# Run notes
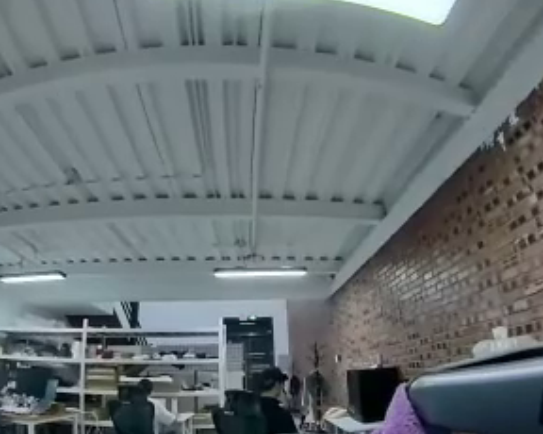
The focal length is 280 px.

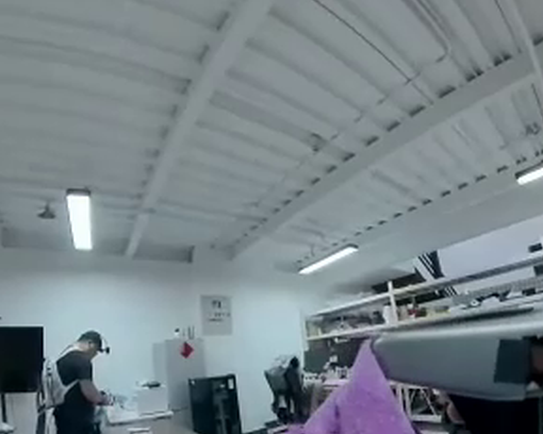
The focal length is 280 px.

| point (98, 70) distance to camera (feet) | 6.1 |
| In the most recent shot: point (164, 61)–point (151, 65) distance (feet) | 0.3 |
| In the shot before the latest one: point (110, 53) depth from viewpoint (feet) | 6.0 |
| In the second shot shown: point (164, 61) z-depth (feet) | 6.4 |
